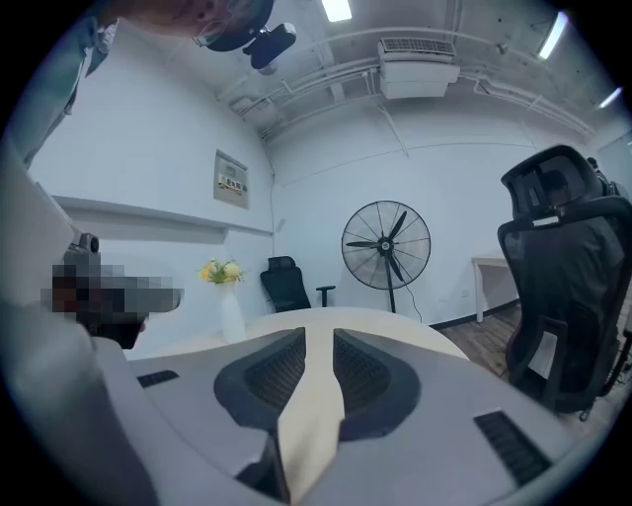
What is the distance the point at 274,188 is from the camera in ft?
6.569

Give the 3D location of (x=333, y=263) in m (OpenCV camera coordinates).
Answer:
(0.167, 0.117, 1.816)

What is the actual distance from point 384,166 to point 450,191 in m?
0.866

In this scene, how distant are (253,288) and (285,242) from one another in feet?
2.523

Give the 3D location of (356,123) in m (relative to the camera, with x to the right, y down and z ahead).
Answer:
(0.524, -1.838, 1.667)

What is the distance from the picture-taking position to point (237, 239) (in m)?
1.390

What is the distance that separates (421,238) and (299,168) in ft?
5.811

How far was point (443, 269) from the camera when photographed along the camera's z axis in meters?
1.415

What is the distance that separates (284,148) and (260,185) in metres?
0.789

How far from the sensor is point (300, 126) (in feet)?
6.246

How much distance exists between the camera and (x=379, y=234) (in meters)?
1.337

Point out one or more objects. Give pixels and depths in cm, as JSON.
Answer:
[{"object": "floor fan", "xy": [387, 245], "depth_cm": 125.3}]

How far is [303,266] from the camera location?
6.327 feet

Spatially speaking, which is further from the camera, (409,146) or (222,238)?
(409,146)

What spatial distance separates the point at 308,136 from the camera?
187.8 cm

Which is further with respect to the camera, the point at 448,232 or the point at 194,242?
the point at 448,232

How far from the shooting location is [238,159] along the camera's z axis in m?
1.437
